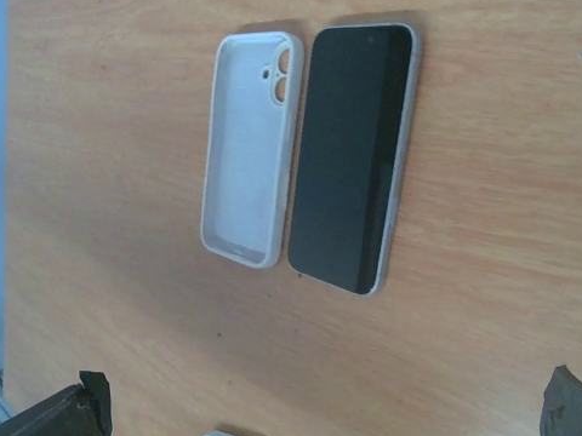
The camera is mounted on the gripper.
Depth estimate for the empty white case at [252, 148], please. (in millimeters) 329
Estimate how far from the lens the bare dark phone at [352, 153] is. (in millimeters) 268
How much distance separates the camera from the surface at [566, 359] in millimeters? 201
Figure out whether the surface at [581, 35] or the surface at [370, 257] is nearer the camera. surface at [581, 35]
